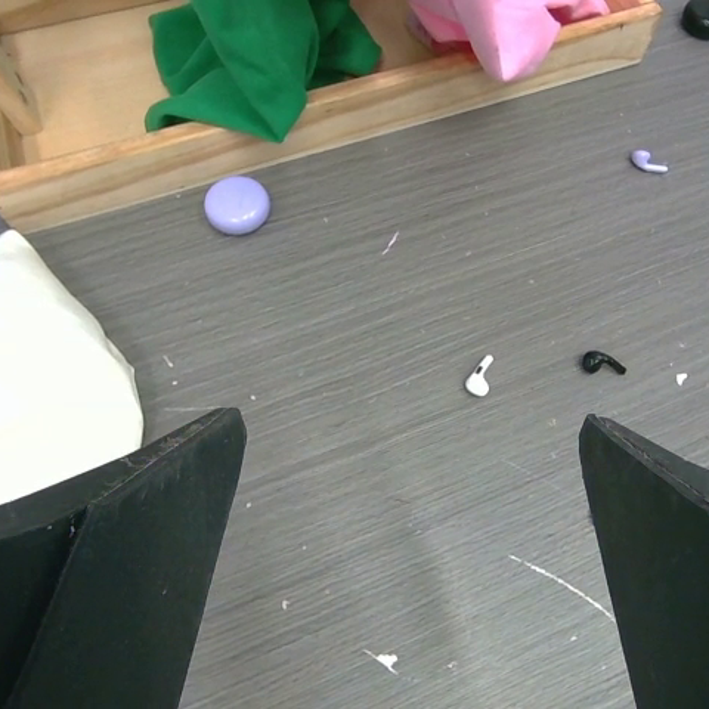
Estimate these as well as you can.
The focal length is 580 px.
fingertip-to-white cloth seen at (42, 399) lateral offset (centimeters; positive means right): -22.0
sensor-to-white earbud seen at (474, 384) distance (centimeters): 40.4
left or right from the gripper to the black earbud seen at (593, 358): right
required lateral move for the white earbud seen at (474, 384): right
